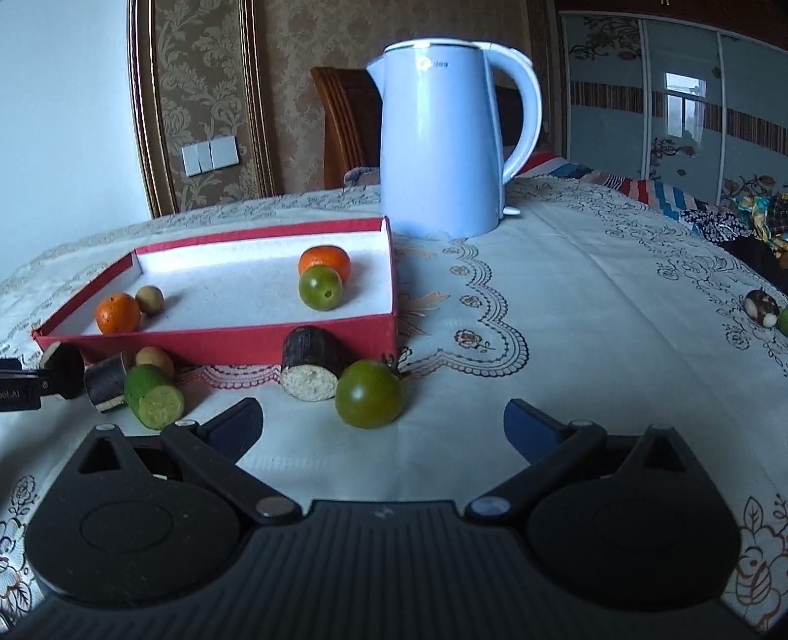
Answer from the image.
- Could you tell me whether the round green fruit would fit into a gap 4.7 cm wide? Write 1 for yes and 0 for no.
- 1
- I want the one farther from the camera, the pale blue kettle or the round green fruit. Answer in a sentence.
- The pale blue kettle is further away.
